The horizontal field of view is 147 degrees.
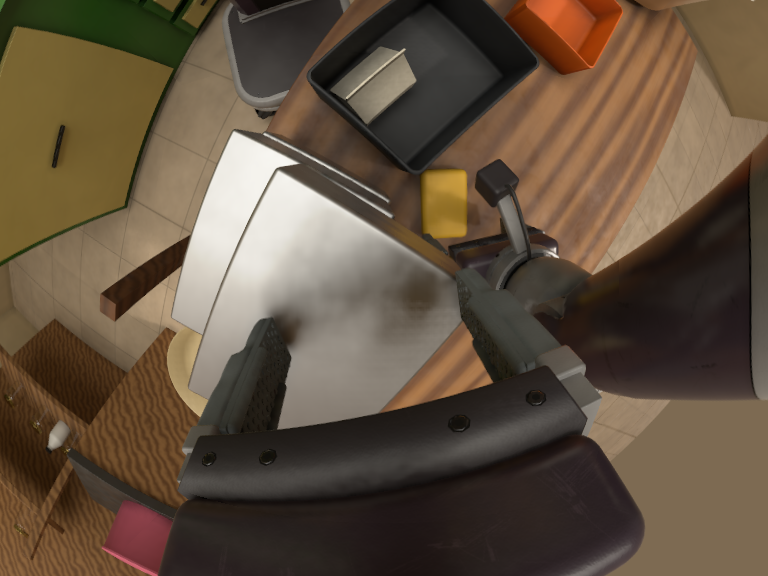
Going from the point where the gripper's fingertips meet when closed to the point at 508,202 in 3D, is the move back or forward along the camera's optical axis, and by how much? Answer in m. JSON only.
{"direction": "forward", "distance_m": 0.046}

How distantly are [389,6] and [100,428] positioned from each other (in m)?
1.375

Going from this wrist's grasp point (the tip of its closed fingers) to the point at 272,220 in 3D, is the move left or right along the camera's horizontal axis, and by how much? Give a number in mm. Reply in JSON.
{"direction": "left", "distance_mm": 46}

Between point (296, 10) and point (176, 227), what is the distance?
97.3cm

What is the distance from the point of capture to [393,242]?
5.72 inches

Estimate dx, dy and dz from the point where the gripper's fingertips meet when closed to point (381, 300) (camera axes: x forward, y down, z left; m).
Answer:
(0.006, -0.009, -0.007)

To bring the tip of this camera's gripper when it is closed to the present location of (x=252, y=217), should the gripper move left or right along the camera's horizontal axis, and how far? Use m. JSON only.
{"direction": "left", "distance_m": 0.056}

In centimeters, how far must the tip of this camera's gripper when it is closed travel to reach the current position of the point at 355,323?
1.3

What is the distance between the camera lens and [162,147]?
0.911 metres

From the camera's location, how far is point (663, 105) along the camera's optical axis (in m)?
0.309

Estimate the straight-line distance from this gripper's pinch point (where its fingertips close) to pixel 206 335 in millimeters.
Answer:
101

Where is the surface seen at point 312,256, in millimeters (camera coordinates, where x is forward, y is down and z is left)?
(145, -16, 35)

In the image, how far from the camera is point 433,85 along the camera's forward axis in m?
0.306

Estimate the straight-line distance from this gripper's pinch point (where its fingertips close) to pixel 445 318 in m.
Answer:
0.045

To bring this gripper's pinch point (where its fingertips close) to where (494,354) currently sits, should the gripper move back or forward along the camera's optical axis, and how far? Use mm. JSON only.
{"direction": "back", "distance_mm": 46}

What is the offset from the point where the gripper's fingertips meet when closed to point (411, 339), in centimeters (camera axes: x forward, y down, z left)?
(1.8, 1.5, -2.4)

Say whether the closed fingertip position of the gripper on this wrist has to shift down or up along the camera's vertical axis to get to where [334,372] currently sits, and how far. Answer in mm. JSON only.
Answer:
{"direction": "down", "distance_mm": 36}

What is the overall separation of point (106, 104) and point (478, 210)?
112.5cm

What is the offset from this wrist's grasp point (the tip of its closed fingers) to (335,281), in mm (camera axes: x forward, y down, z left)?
(-1, -19, 17)

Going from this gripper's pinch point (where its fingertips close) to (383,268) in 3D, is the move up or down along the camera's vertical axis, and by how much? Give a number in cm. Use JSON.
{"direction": "up", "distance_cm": 2.5}
